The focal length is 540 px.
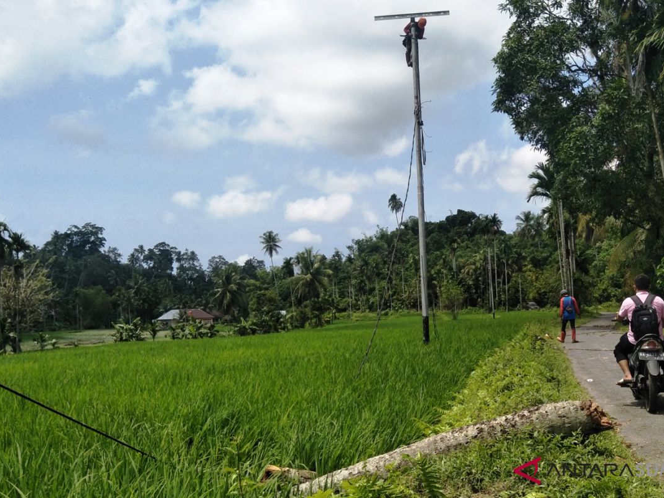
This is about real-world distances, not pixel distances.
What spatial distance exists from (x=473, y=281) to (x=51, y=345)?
154 feet

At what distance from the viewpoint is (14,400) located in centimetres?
582

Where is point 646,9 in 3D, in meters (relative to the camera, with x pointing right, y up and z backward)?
(11.01, 8.38, -18.90)

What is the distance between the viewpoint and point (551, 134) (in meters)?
21.8

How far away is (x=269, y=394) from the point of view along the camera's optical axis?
579cm

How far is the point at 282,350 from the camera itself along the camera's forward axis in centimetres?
1311

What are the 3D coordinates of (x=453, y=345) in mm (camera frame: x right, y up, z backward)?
(2671, -2121, -11774)

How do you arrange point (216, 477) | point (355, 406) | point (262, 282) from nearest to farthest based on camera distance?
point (216, 477)
point (355, 406)
point (262, 282)

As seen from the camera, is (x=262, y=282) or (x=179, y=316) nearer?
(x=179, y=316)

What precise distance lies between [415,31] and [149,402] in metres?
10.5

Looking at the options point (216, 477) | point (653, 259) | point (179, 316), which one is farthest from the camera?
point (179, 316)

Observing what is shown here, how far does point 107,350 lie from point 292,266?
1902 inches

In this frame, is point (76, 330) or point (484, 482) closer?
point (484, 482)

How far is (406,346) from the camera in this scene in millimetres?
12015

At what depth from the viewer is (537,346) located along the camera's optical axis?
12017 mm

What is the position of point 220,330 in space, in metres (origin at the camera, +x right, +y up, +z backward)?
(-9.79, -7.20, -47.04)

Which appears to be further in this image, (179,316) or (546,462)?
(179,316)

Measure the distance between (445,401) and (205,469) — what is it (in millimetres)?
3614

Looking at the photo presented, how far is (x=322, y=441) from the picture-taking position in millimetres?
4054

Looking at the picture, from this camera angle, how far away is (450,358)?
9448 millimetres

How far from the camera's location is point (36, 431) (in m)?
4.12

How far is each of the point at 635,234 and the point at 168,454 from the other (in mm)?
28380

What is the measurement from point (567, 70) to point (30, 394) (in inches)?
856
